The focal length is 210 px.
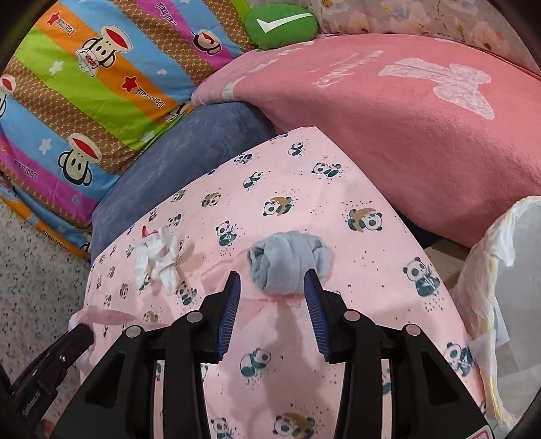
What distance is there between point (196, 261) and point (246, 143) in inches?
18.22

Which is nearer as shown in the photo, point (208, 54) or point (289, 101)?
point (289, 101)

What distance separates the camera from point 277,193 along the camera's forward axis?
0.834 ft

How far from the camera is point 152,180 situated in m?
0.505

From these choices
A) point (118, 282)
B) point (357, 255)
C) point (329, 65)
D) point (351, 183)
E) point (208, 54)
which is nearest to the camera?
point (357, 255)

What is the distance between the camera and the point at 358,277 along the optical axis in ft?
0.533

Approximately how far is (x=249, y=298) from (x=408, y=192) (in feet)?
1.028

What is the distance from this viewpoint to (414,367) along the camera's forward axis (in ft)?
0.152

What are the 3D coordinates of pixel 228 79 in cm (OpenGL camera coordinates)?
(-15.3, 52.5, -59.9)

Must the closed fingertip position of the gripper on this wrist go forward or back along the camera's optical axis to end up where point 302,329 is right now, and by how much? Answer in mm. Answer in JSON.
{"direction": "forward", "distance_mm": 29}

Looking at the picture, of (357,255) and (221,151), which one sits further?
(221,151)

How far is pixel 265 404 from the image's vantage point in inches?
5.09

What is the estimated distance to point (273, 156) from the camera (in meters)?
0.303

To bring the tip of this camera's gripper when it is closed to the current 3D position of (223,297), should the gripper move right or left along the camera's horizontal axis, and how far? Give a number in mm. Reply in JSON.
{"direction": "left", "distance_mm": 24}

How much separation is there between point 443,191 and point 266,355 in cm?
32.4

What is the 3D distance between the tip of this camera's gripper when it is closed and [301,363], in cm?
7.7

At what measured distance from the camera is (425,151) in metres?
0.227

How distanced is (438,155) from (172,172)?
0.589m

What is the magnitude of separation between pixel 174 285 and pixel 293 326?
5.16 inches

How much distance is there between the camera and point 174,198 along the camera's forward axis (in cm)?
36.3

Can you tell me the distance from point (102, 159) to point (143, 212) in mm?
422

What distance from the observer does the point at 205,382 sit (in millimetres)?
158

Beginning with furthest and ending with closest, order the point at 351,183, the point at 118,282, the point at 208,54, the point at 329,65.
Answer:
1. the point at 208,54
2. the point at 329,65
3. the point at 118,282
4. the point at 351,183

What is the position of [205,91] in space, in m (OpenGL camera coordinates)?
(-0.266, 0.546, -0.681)

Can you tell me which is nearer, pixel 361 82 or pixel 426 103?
pixel 426 103

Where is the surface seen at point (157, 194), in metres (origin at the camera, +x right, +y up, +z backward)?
(-0.305, 0.088, -0.496)

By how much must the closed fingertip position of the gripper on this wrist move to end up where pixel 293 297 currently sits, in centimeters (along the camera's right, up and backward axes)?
(1.8, -2.5, -4.8)
